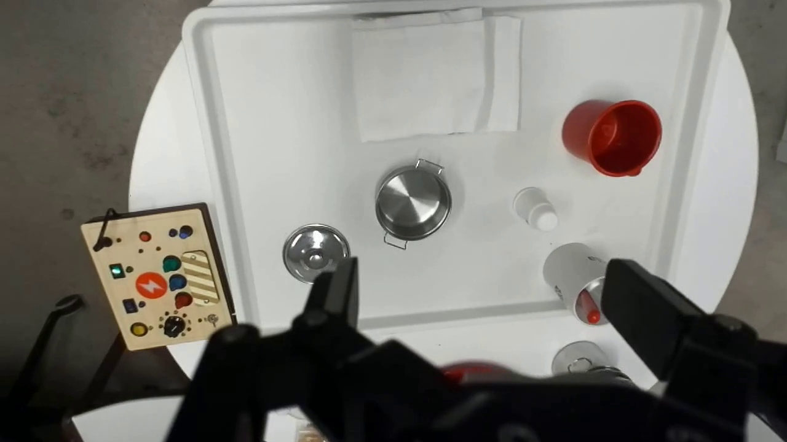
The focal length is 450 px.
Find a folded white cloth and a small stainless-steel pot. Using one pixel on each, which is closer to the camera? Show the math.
Folded white cloth: at (424, 77), depth ≈ 55.4 cm
Small stainless-steel pot: at (413, 202), depth ≈ 61.4 cm
Comparison: 55.4 < 61.4
Closer: folded white cloth
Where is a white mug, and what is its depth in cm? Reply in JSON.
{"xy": [569, 270], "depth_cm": 60.4}
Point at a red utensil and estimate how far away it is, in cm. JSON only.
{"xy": [589, 307], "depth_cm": 55.9}
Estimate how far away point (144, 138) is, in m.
0.569
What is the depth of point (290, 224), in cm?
61.7
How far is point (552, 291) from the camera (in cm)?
69.6
